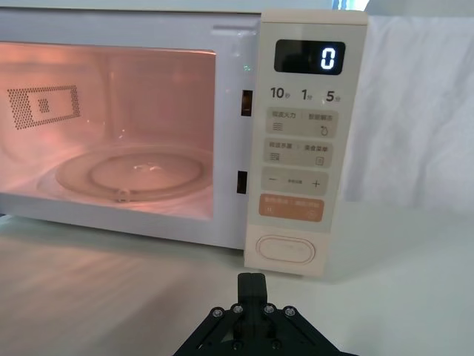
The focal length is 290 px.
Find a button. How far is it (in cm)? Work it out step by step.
Location: (284, 248)
Edges: (256, 245), (315, 253)
Span in pixels = √((315 − 256)² + (253 − 245)²) = 60 px
Real span ≈ 5.7 cm
Distance = focal length × real span / span in pixels = 290 × 5.7 / 60 = 27.6 cm
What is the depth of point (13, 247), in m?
0.329
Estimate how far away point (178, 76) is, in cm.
53.3
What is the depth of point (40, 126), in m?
0.428
